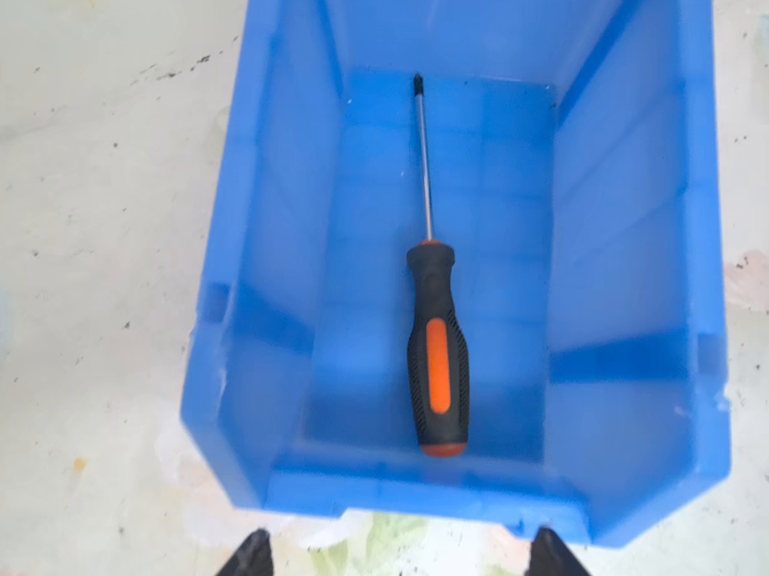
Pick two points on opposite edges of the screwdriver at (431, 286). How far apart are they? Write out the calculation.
Actual size ≈ 20.2 cm
Opposite edges: (414, 76), (446, 457)
Size in pixels = √((446 - 414)² + (457 - 76)²) = 382 px
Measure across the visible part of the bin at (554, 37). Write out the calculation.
Actual size ≈ 15.2 cm
Opposite edges: (208, 242), (719, 242)
Size in pixels = 719 - 208 = 511 px
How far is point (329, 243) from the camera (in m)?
0.242
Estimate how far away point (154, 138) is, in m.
0.254
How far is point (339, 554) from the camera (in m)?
0.220
